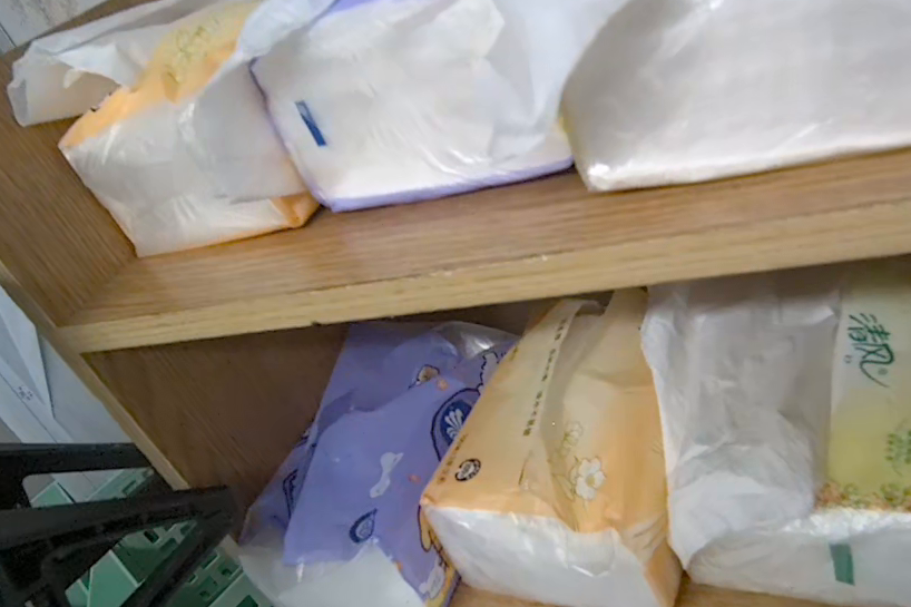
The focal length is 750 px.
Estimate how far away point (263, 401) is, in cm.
33.3
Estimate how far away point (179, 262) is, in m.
0.268
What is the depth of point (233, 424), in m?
0.317
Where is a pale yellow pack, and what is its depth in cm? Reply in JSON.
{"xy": [544, 506], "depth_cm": 25.1}
